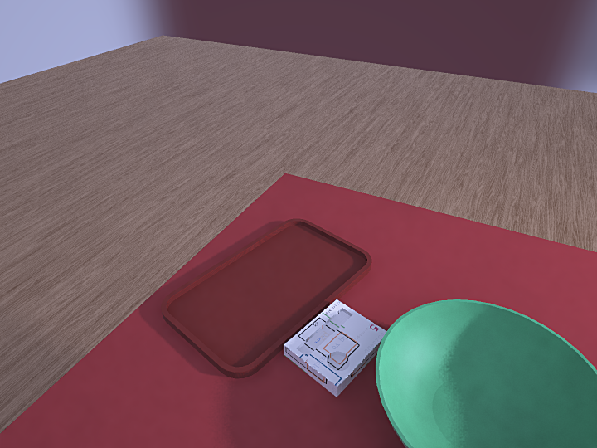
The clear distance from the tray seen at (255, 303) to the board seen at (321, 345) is 0.006 m.
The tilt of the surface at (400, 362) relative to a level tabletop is 48 degrees.
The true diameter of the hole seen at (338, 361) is 0.023 m.
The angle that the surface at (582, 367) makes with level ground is 71 degrees.
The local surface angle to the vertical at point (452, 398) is 90 degrees.
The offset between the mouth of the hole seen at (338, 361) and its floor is 0.006 m.
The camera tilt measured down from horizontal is 36 degrees.
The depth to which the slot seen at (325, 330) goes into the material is 0.005 m.
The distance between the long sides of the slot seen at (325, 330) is 0.015 m.
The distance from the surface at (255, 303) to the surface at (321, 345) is 0.103 m.
